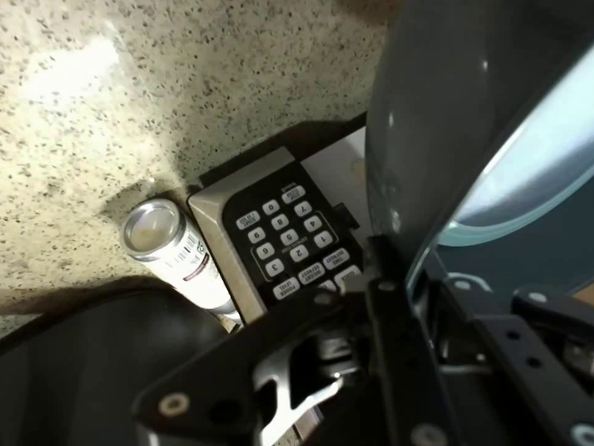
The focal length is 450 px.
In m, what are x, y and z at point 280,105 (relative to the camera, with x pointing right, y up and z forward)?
(-0.013, 0.094, 0.365)

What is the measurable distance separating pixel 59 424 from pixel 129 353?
0.068 meters

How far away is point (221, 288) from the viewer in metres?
0.423

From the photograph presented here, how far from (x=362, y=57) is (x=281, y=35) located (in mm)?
81

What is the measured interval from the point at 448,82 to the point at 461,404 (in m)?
0.077

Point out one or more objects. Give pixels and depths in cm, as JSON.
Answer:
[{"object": "button panel", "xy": [291, 242], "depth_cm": 31.7}]

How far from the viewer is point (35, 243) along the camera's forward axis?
34.8cm

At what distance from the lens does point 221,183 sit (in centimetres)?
36.5

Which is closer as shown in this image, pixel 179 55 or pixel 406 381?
pixel 406 381

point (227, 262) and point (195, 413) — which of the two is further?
point (227, 262)

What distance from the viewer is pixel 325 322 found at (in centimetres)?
11.8

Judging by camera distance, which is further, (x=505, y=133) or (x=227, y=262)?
(x=227, y=262)

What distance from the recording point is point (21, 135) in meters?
0.285

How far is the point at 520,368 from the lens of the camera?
0.086 metres

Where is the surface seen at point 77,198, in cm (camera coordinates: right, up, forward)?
(-15.8, 1.8, 33.7)

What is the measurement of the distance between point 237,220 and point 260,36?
129 millimetres

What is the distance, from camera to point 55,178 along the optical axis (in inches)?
12.47

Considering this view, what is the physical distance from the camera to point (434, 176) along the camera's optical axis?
11.9cm
